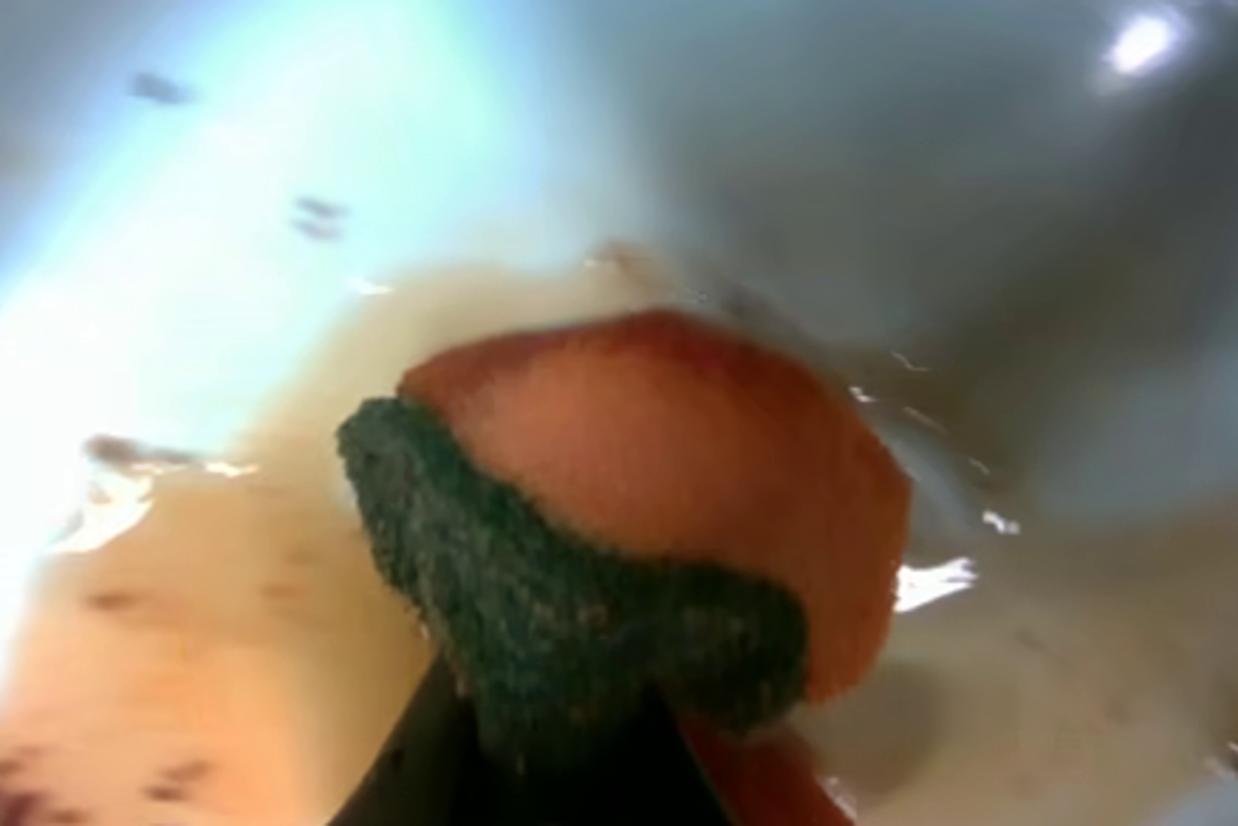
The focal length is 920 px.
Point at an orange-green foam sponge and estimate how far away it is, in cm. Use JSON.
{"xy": [631, 487], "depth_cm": 7.8}
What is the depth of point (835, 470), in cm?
8.8
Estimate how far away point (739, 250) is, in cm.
8.0
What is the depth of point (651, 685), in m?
0.073
